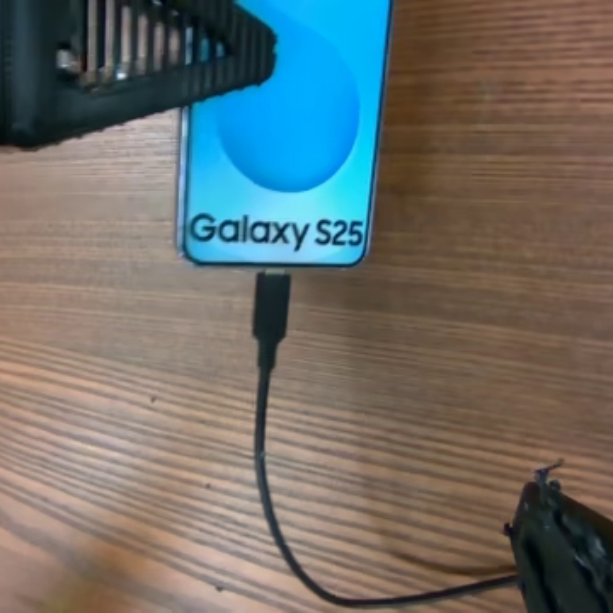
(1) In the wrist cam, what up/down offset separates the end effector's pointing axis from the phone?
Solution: You need 4.1 centimeters up.
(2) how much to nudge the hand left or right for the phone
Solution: Maybe 0.9 centimeters right.
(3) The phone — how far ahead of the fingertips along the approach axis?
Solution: Still 10.6 centimeters.
